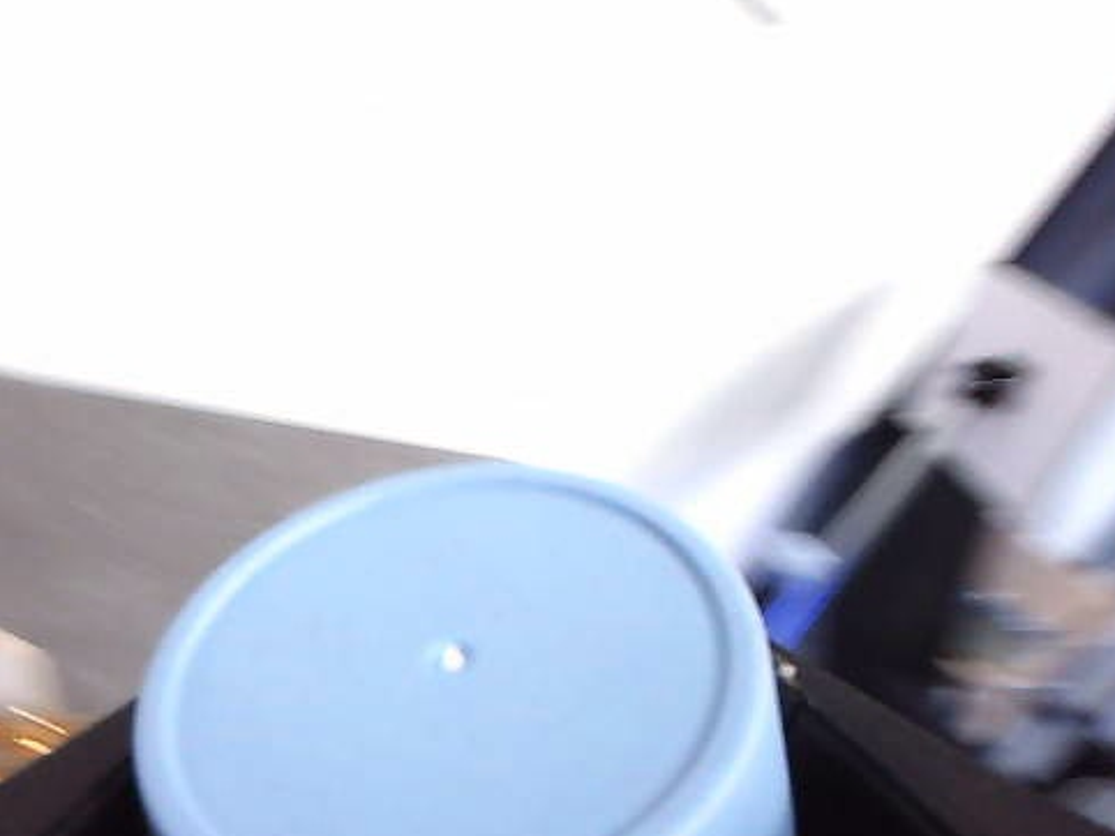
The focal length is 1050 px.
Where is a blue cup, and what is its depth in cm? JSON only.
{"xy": [462, 770], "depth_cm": 8.2}
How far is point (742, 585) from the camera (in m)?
0.095
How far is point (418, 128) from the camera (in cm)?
76.7
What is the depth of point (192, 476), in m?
0.750
